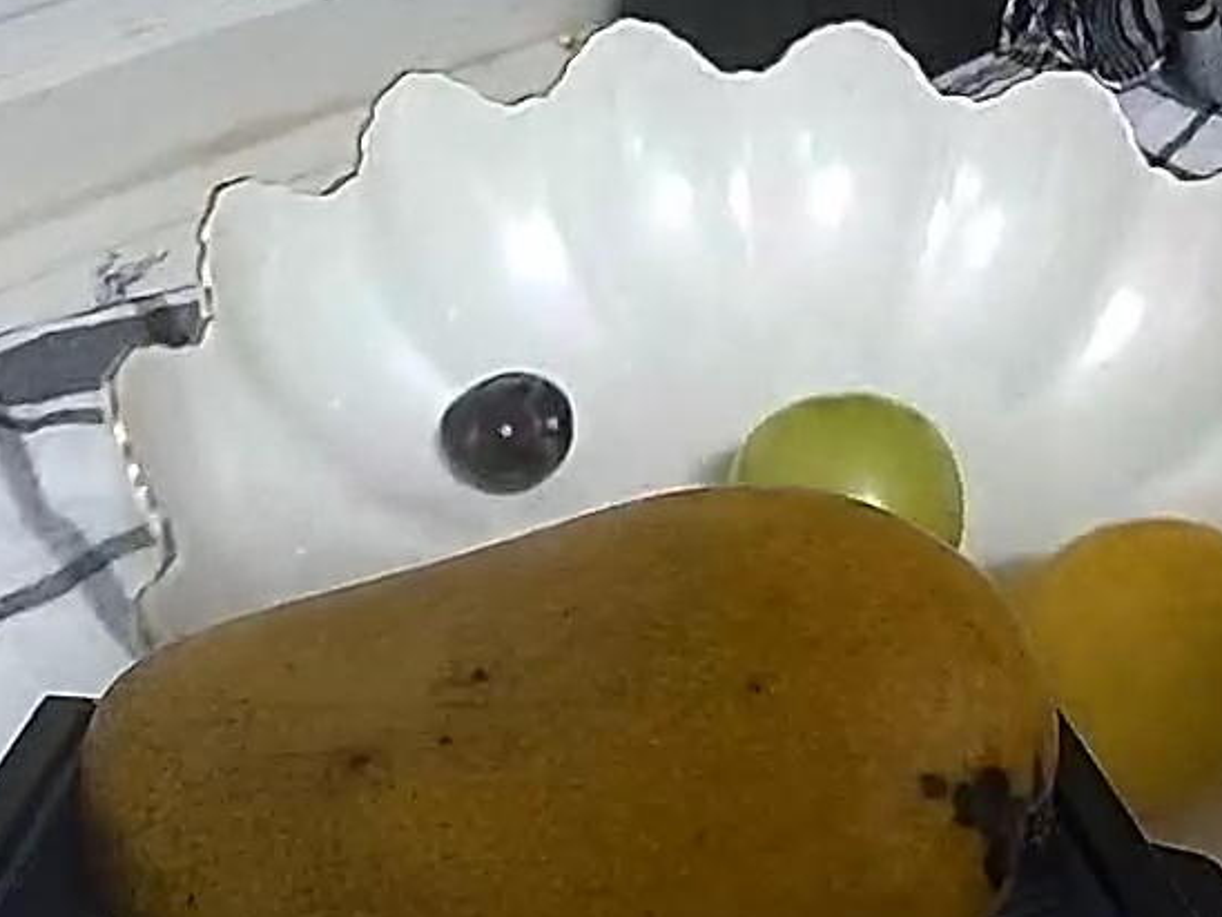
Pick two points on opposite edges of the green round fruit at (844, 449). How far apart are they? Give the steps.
Physical span: about 4.3 cm
Opposite edges: (758, 424), (961, 483)
Apparent span = sqrt((961 - 758)^2 + (483 - 424)^2) = 211 px
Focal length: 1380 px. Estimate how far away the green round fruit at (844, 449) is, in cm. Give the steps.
Depth = focal length * physical span / apparent span = 1380 * 4.3 / 211 = 28.1 cm
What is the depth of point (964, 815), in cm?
8.5
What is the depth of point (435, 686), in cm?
9.4
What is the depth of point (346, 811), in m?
0.088
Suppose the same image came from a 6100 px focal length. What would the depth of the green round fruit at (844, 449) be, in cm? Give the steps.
Depth = focal length * physical span / apparent span = 6100 * 4.3 / 211 = 124.3 cm
